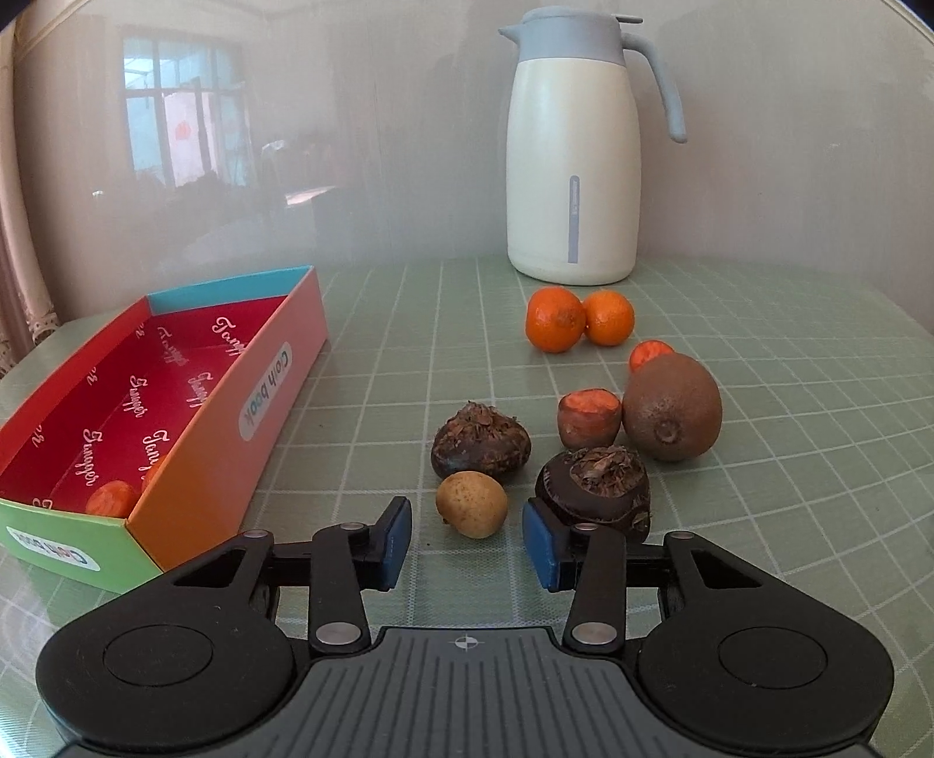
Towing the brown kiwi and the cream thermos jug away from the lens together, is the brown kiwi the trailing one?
yes
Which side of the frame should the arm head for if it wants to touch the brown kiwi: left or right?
right
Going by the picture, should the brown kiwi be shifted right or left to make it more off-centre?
right
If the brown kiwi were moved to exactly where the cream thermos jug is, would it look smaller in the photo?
yes
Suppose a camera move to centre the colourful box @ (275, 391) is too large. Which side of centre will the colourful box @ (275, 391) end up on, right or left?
right
